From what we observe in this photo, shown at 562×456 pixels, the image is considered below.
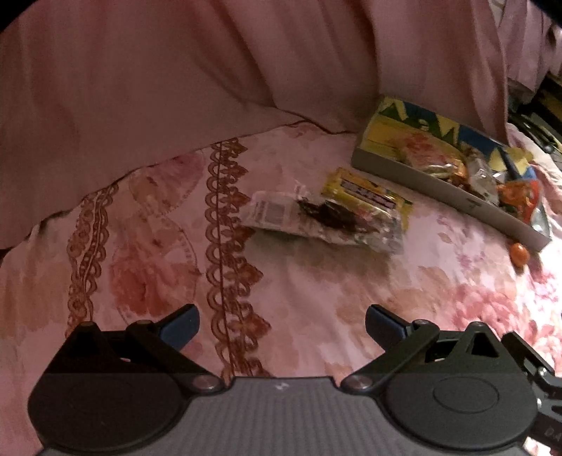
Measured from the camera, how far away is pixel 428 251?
0.876 ft

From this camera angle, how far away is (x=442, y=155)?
13.07 inches

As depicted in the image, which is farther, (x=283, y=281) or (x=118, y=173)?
(x=118, y=173)

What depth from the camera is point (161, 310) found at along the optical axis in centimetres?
21.2

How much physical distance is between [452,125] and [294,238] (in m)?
0.446

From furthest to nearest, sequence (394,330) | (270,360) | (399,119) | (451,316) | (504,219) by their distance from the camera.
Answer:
(399,119) > (504,219) > (451,316) > (270,360) > (394,330)

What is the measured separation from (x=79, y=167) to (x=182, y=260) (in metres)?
0.261

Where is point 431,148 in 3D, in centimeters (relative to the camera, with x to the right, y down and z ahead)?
(23.5, -15.1, 34.5)

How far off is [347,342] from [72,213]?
0.364 m

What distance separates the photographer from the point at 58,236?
240mm

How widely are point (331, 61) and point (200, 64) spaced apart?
24.1 cm

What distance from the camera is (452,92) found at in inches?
15.58

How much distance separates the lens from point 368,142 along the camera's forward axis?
391mm

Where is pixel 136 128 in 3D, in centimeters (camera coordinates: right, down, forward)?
(-23.9, -18.9, 34.5)

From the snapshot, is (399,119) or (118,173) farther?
(399,119)

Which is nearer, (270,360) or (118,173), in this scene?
(270,360)

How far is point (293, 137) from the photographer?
380 mm

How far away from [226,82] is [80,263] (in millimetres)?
377

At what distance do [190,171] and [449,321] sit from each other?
1.158 ft

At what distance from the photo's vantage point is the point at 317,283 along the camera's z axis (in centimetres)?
23.8

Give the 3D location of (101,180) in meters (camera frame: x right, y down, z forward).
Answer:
(-0.252, -0.088, 0.289)

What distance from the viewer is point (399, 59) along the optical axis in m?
0.372

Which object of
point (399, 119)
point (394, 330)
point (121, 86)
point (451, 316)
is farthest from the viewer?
point (399, 119)
